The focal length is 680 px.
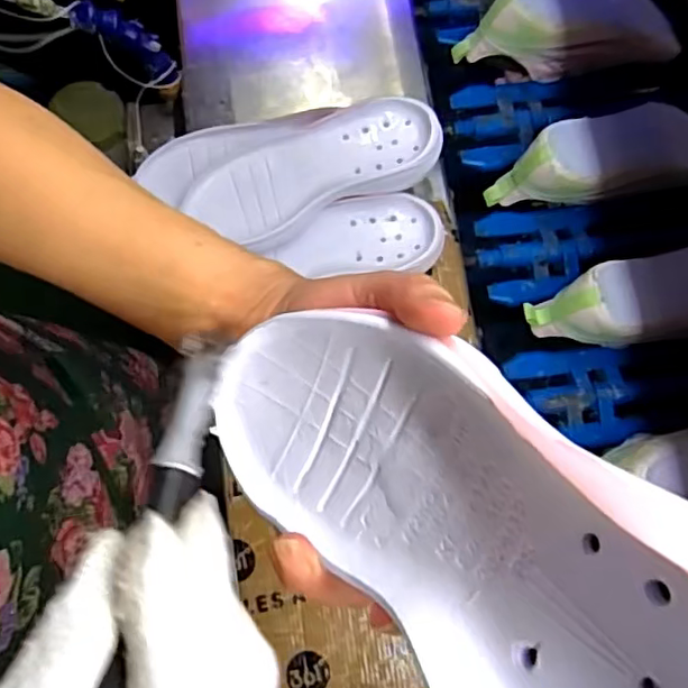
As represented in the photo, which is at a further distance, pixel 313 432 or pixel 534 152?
pixel 534 152

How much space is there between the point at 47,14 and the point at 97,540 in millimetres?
478

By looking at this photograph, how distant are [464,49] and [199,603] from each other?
59.7 cm

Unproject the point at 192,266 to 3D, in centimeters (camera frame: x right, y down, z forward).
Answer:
(-6.6, -3.4, 29.3)

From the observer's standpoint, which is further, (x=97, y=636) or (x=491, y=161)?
(x=491, y=161)

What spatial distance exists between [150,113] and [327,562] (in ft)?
1.940

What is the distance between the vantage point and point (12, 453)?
1.176 ft

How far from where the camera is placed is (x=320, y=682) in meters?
0.556

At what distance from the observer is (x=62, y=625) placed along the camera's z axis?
19.5 cm

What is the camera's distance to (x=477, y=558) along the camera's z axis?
19.2 cm

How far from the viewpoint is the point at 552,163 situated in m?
0.580

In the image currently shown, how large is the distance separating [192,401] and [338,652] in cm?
39.9

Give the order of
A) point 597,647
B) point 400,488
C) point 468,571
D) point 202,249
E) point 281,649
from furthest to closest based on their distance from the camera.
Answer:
point 281,649 → point 202,249 → point 400,488 → point 468,571 → point 597,647

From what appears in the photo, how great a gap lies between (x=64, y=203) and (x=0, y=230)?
3.7 centimetres

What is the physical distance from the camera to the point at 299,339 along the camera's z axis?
0.260m

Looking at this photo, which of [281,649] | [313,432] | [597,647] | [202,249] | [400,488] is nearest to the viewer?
[597,647]

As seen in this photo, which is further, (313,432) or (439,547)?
(313,432)

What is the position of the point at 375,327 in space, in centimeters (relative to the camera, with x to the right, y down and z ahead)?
(1.0, -0.6, 23.0)

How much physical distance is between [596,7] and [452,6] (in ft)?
0.456

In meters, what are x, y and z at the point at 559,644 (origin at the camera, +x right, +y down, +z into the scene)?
(0.051, 0.071, 0.171)

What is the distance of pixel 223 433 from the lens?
275mm

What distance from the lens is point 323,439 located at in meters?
0.255

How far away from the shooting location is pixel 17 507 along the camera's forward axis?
0.353 metres
